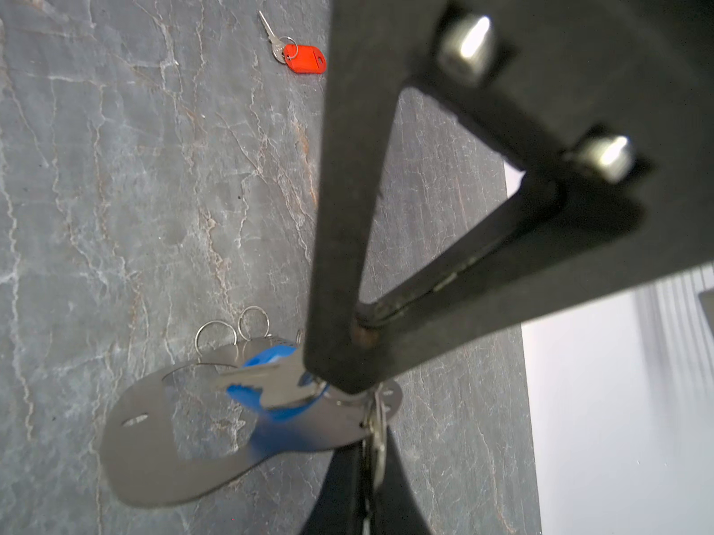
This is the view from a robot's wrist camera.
What's the image-vertical offset of the orange-red-tagged key near [301, 58] from the gripper's line in the wrist camera, in cm? Format: JSON Use signs: + is up. Answer: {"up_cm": 11.5}
By how much should the gripper move forward to bring its tips level with the orange-red-tagged key near [301, 58], in cm? Format: JSON Answer: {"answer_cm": 25.3}
Would lining up on the orange-red-tagged key near [301, 58] mean heading right? Format: JSON Answer: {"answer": false}
